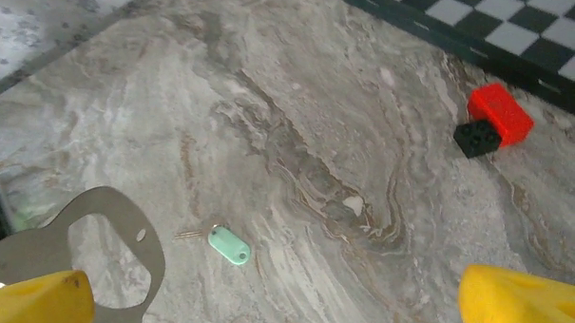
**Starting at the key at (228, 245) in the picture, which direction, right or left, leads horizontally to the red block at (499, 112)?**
Right

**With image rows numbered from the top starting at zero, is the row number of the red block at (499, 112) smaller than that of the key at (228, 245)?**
Yes

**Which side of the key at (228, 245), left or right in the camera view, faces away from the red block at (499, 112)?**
Left

